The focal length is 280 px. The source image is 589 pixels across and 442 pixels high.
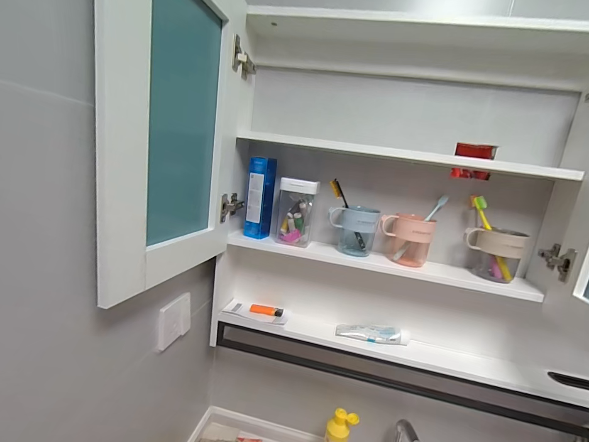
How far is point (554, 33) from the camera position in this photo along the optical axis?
1.570ft

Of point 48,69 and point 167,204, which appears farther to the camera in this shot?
point 167,204

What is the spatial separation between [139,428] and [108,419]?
0.363ft

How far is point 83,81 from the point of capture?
0.343 metres

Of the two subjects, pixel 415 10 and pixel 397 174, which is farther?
pixel 415 10

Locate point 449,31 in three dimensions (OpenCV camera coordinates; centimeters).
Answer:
(30.6, -37.1, 53.8)

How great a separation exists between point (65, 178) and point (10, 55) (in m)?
0.130

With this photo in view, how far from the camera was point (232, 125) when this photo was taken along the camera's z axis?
0.566 m

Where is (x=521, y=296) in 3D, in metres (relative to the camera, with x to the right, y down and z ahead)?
(0.452, 0.150, 0.534)

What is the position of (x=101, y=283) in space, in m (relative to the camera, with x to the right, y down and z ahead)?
(-0.238, 0.078, 0.354)

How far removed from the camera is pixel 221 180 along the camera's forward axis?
564 mm

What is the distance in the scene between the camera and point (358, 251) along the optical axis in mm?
637

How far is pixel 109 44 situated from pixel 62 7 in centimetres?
6.0

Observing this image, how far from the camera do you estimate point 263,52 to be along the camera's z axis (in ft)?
2.050

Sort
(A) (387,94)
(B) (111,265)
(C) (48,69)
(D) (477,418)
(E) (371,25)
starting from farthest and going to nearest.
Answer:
(D) (477,418)
(A) (387,94)
(E) (371,25)
(B) (111,265)
(C) (48,69)

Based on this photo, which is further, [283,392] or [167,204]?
[283,392]

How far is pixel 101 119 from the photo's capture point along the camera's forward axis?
0.314m

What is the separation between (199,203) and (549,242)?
2.290 ft

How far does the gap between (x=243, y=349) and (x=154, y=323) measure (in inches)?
13.71

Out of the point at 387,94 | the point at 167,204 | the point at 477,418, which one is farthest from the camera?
the point at 477,418

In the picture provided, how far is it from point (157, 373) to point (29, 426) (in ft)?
0.777

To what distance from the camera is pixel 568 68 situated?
50.3 cm

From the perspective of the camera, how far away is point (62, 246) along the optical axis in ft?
1.169
